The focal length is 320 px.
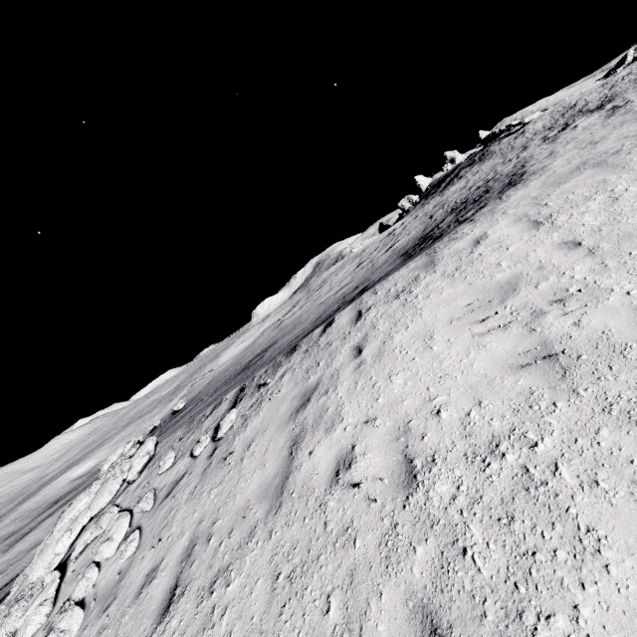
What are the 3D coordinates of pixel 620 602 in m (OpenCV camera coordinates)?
(1.98, 1.86, 2.09)

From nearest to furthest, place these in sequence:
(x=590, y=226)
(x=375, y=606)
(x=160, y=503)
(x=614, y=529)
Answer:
(x=614, y=529)
(x=375, y=606)
(x=590, y=226)
(x=160, y=503)

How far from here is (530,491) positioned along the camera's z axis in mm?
2896

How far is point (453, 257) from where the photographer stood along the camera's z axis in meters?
7.33

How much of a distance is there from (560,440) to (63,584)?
10.6 meters

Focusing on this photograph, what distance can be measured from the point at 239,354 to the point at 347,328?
15304 mm

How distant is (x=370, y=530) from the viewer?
3.48 metres

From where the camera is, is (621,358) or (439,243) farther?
(439,243)

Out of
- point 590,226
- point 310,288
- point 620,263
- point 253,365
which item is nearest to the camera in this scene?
point 620,263

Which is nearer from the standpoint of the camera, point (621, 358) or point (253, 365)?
point (621, 358)

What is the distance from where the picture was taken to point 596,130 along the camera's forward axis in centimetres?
1131

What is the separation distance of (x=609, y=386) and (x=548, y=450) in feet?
3.08

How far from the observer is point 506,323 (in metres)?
4.75

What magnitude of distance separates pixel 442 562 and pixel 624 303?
3723mm

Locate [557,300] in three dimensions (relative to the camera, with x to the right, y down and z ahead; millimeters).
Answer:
(3450, -265, 4590)

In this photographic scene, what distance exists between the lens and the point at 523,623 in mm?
2271

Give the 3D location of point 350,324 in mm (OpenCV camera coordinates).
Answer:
(756, 151, 7445)

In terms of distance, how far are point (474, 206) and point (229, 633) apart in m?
13.7

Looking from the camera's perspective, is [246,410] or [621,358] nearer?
[621,358]

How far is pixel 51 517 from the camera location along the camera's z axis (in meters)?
75.2

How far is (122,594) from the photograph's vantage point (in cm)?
560

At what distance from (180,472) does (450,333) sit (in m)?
6.96

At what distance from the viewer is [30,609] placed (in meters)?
6.93
